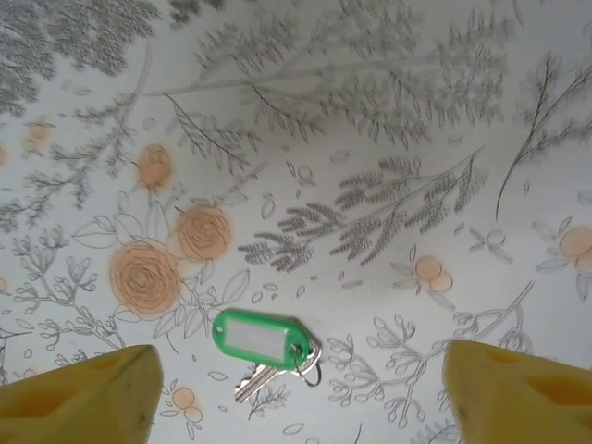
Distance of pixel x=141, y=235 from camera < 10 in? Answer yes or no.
Yes
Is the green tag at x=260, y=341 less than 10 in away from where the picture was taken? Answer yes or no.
Yes
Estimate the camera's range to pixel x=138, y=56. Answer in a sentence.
Looking through the camera, pixel x=138, y=56 is about 6.6 in away.
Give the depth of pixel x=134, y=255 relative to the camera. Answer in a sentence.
The photo places pixel x=134, y=255 at a depth of 7.1 in.
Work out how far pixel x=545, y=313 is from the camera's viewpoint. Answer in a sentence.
The range from the camera to pixel x=545, y=313 is 5.8 in.
